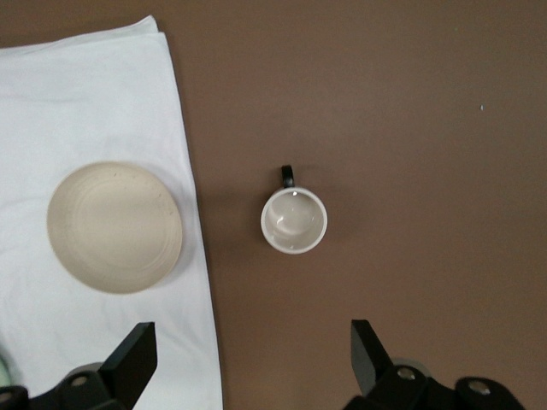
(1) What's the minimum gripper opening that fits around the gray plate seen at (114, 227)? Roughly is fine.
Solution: 0.22 m
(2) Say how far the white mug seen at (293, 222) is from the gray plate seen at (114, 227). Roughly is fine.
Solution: 0.30 m
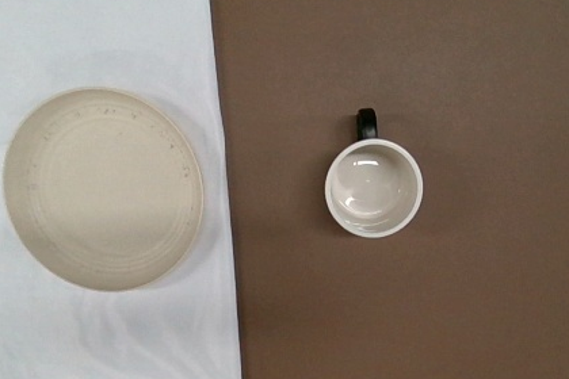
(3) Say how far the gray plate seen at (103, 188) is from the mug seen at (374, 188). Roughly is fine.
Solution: 0.31 m
